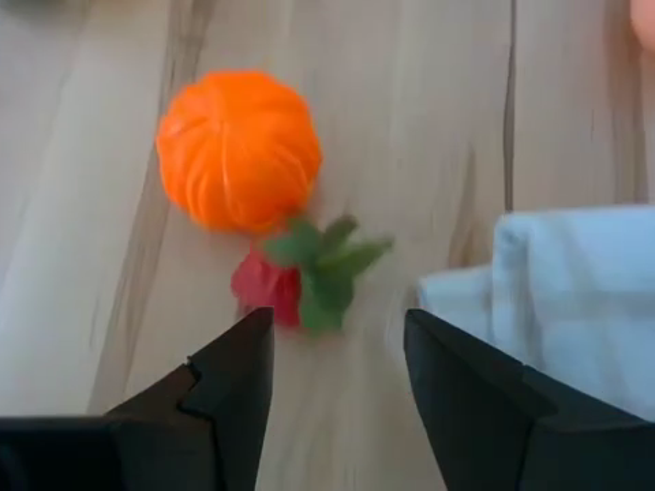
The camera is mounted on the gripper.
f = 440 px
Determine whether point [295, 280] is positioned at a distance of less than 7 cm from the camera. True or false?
False.
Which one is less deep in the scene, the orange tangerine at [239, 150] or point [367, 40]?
The orange tangerine at [239, 150].
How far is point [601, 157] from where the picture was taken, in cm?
15.9 cm.
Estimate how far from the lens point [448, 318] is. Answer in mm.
126 mm.
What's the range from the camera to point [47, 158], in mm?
166 mm.
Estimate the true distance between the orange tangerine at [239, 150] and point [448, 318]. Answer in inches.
3.0 in.
